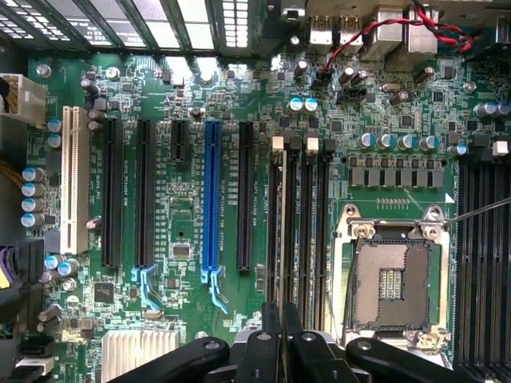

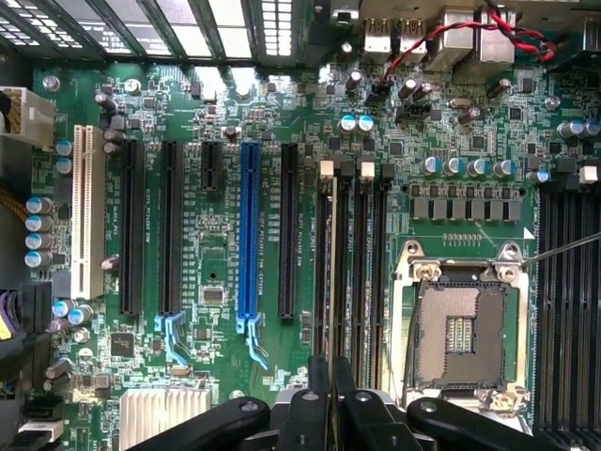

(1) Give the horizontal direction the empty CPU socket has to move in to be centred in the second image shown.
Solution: left
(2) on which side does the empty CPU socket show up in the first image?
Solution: right
